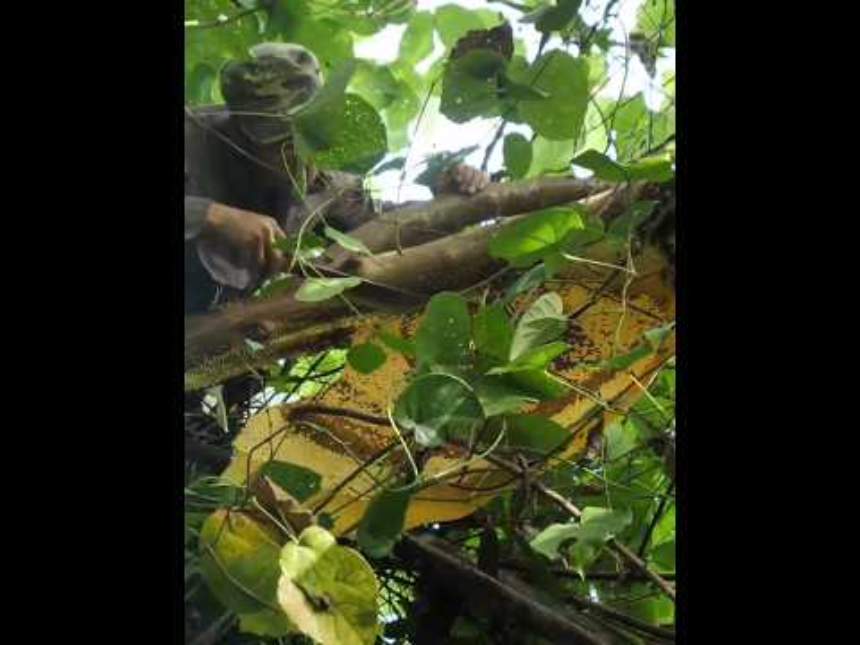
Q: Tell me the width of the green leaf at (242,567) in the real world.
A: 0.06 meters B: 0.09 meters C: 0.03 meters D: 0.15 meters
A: D
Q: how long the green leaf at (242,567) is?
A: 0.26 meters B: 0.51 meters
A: A
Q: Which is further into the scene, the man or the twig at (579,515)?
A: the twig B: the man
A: B
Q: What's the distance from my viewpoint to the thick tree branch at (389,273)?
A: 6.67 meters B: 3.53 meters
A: B
